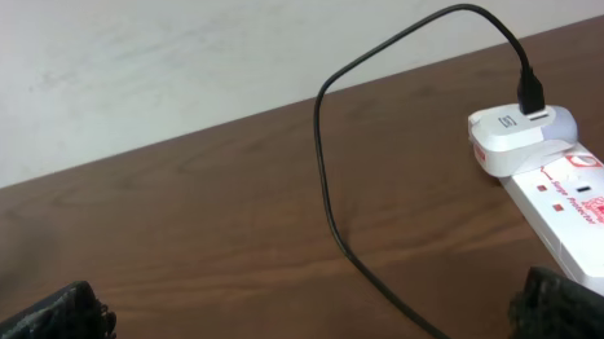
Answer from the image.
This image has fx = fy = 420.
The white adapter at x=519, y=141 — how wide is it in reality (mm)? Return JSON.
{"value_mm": 50}
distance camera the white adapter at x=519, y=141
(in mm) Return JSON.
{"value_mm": 301}
